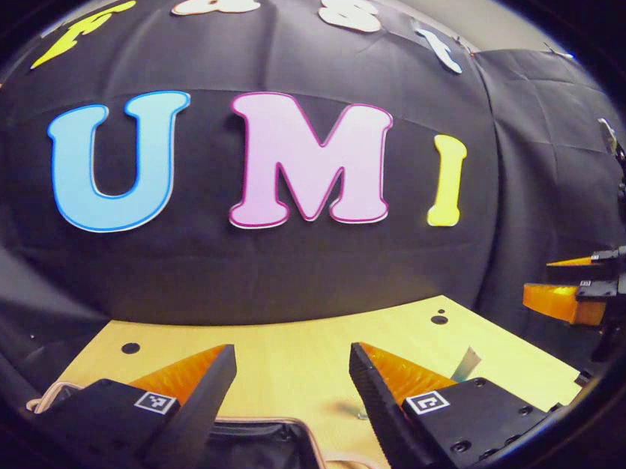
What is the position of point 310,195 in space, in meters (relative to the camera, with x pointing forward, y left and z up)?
(0.487, 0.004, 0.090)

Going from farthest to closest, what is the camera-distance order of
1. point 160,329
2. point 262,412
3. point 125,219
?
point 160,329, point 125,219, point 262,412

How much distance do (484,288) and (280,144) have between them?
0.910 metres

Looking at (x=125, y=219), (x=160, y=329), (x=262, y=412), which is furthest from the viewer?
(x=160, y=329)

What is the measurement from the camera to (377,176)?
1.684ft

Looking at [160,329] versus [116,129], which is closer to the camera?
[116,129]

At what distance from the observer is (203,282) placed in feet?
1.642

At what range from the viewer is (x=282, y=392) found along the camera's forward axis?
14.21 inches

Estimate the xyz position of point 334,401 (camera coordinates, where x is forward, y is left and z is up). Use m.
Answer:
(0.338, -0.048, -0.347)

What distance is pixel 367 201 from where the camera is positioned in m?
0.529

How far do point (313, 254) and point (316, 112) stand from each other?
1.158 ft

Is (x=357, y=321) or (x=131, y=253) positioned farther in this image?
(x=357, y=321)

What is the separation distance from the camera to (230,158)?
0.421m

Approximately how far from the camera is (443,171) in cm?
56.4

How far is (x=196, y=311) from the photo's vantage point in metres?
0.528

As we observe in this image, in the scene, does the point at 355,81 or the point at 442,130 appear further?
the point at 442,130

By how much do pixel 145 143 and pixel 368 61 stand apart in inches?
21.61

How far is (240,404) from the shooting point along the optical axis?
1.037ft

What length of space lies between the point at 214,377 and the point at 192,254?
0.433 m

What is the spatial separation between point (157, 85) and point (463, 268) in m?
1.030

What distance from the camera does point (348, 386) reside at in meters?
0.380

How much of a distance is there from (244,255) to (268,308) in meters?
0.180

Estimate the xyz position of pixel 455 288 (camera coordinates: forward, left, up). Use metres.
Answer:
(0.722, -0.506, -0.213)
